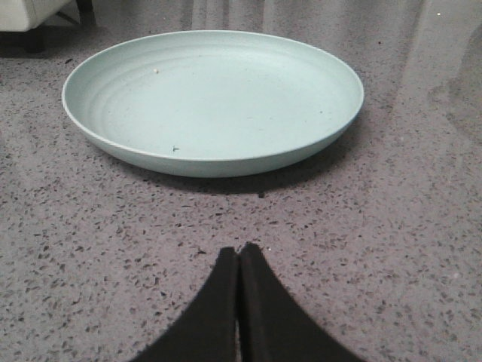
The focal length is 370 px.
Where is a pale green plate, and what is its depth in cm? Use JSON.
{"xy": [210, 101], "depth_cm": 28.3}
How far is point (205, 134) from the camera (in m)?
0.25
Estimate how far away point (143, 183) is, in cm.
20.8
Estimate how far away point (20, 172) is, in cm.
21.3
